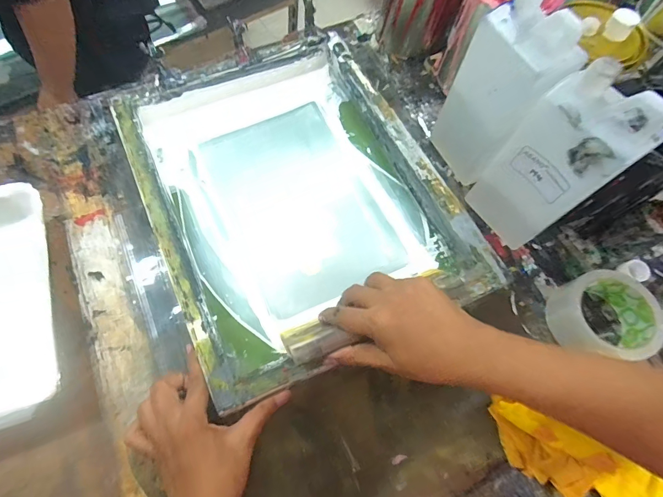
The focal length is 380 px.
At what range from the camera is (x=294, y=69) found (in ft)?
1.918

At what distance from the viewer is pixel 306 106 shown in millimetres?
580

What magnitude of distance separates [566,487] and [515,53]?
1.392ft

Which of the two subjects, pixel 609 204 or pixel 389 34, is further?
pixel 389 34

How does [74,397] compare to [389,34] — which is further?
[389,34]

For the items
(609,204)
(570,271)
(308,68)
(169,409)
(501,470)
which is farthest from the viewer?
(308,68)

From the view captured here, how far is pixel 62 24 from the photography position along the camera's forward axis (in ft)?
1.949

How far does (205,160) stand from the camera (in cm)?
52.7

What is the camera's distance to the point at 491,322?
0.474 metres

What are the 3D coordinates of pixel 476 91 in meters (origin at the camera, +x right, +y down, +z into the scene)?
(0.164, -0.179, 0.449)

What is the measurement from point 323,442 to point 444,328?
30.5 cm

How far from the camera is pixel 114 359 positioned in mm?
413

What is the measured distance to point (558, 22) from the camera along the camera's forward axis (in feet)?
1.176

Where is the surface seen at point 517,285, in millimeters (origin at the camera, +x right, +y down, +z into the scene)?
(227, 45, 490)

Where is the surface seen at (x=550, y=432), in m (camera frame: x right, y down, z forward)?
(0.216, 0.183, 0.397)

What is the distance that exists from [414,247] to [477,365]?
7.72 inches

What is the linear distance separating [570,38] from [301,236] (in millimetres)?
338

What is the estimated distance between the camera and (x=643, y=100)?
32.6 centimetres

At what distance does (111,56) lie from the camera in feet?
2.199

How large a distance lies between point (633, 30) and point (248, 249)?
0.501m

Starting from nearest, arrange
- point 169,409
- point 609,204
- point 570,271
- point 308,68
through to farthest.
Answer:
point 169,409 → point 609,204 → point 570,271 → point 308,68

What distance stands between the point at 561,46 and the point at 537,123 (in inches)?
2.70

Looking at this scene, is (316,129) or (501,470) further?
(316,129)
